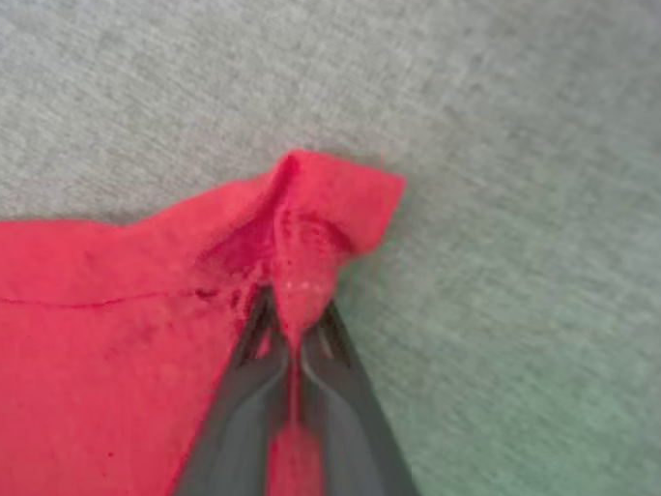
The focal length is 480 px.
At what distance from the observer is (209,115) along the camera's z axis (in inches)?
3.56

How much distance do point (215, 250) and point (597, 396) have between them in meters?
0.077

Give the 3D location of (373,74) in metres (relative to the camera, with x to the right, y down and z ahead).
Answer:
(0.007, -0.031, 0.086)

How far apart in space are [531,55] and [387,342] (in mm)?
57

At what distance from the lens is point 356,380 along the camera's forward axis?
0.240ft

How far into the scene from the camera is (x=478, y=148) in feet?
0.282

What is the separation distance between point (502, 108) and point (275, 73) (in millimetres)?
41

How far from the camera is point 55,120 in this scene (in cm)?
9.4

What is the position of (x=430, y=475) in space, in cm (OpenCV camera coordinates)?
(2.0, 4.6, 9.5)

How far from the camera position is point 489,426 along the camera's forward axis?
0.302 feet

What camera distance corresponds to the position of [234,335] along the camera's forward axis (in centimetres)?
9.1

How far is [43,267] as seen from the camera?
3.76 inches

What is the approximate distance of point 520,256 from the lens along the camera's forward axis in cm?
8.7

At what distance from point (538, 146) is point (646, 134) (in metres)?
0.017

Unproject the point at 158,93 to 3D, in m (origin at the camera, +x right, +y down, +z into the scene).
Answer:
(-0.034, -0.031, 0.091)

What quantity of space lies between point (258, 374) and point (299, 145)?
4.3 centimetres

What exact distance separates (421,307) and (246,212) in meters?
0.038

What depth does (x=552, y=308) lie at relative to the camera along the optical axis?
0.289ft
